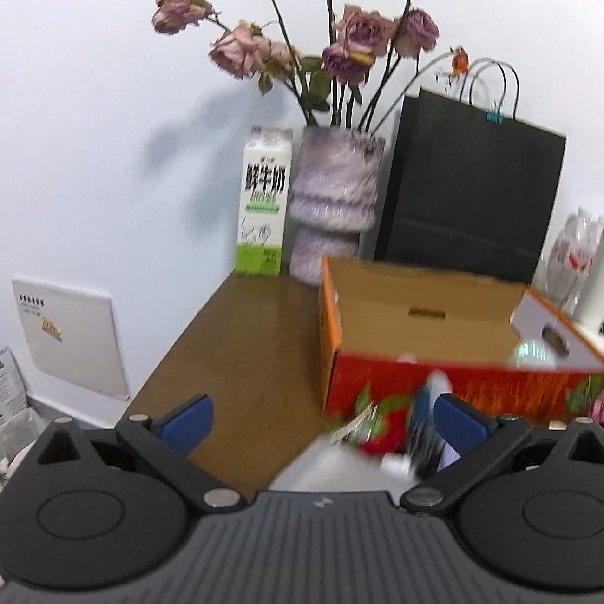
What gripper opening do I need for the milk carton, in cm? Number only.

7.0

Along the viewing direction, how far away is the black paper bag at [481, 174], in cm? Number only.

45.2

